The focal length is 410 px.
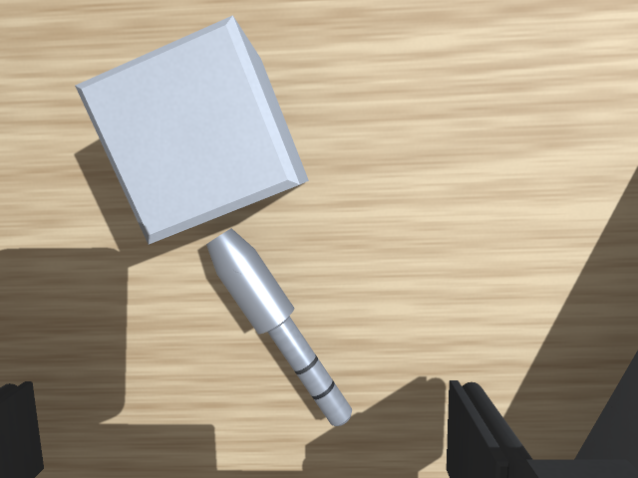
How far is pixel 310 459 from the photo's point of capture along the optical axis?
0.109 m

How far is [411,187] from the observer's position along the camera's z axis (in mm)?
96

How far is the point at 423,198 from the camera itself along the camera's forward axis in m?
0.097

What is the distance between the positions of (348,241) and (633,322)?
72 mm

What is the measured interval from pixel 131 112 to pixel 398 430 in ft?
0.314

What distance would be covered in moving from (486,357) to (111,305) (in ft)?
0.312

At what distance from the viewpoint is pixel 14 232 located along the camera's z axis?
101mm

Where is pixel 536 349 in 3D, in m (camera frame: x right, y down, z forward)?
(0.054, 0.027, 0.102)

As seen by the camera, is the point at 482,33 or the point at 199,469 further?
the point at 199,469

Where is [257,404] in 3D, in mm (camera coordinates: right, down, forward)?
(-16, 43, 107)

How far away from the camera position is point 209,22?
0.092 meters

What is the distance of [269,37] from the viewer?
9.2 centimetres

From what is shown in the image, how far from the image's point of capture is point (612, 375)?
4.03 inches

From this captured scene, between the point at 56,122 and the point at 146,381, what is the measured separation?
0.067 metres

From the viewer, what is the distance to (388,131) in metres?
0.094
